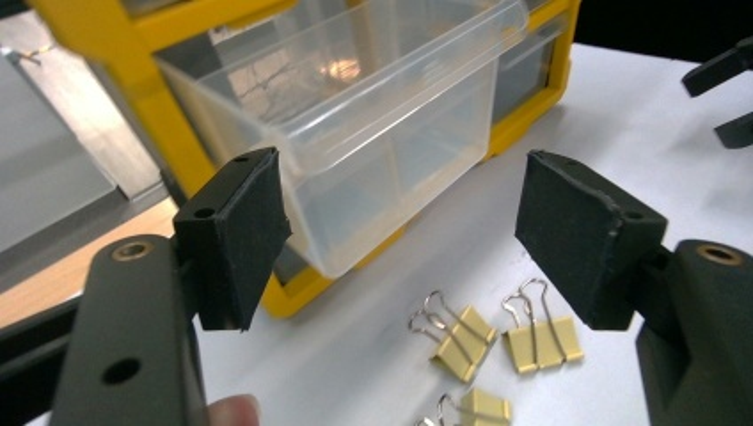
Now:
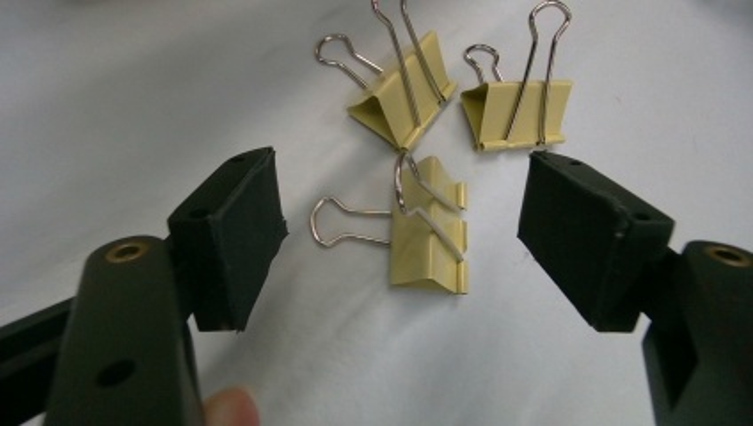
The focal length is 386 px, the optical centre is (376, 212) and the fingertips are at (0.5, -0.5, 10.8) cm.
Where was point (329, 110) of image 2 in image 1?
[419, 361]
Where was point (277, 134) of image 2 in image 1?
[387, 378]
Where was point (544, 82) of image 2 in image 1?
[547, 321]
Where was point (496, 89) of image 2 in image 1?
[514, 334]
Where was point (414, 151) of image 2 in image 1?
[473, 381]
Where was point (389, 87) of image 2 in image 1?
[446, 347]
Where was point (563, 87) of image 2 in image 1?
[566, 320]
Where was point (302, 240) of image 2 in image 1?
out of view
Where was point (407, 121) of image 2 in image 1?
[463, 362]
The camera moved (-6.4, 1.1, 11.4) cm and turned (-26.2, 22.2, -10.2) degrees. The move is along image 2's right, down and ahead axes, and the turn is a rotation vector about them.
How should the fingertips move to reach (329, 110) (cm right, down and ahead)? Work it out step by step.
Match in image 1: (419, 361)
Lens distortion: small
Without the rotation = (419, 361) rotated by (26.2, -22.2, 10.2) degrees = (256, 170)
Shift in x = 256 - 329 = -73 px
Pixels from centre = 256 - 376 = -120 px
Depth = (focal length * move right - pixels from centre * move ahead) / shift = (386 * (-6.4) - (-120) * 11.4) / (-73) = (-2470.4 - (-1368)) / (-73) = -1102.4 / (-73) = 15.1 cm
Right of the camera = (x - centre x) * depth / focal length = (329 - 376) * 15.1 / 386 = -1.8 cm
Down from the camera = (y - centre y) * depth / focal length = (110 - 212) * 15.1 / 386 = -4.0 cm
Offset = (right, down, depth) - fingertips = (-1.8, -4.0, 15.1) - (0.5, -0.5, 10.8) = (-2.3, -3.5, 4.3) cm
Between the fingers? no
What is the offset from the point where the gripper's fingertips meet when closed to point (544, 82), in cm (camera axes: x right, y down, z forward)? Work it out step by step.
Match in image 1: (547, 321)
Lens distortion: small
Without the rotation = (547, 321) rotated by (26.2, -22.2, 10.2) degrees = (379, 151)
Shift in x = 379 - 544 = -165 px
Pixels from centre = 379 - 376 = 3 px
Depth = (focal length * move right - pixels from centre * move ahead) / shift = (386 * (-6.4) - 3 * 11.4) / (-165) = (-2470.4 - 34.2) / (-165) = -2504.6 / (-165) = 15.2 cm
Right of the camera = (x - centre x) * depth / focal length = (544 - 376) * 15.2 / 386 = 6.6 cm
Down from the camera = (y - centre y) * depth / focal length = (82 - 212) * 15.2 / 386 = -5.1 cm
Offset = (right, down, depth) - fingertips = (6.6, -5.1, 15.2) - (0.5, -0.5, 10.8) = (6.1, -4.6, 4.4) cm
Between the fingers? no
